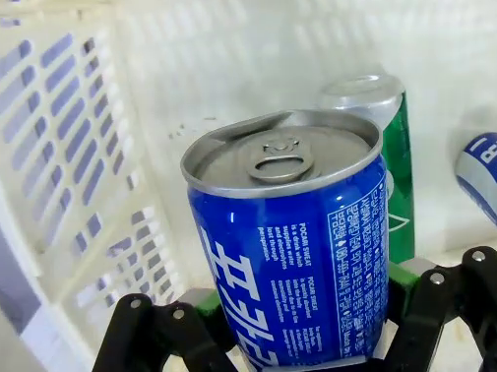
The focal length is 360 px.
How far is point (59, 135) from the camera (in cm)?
14.7
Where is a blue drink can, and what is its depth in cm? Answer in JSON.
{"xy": [296, 244], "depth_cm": 8.1}
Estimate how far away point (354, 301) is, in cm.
8.9
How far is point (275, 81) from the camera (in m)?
0.222
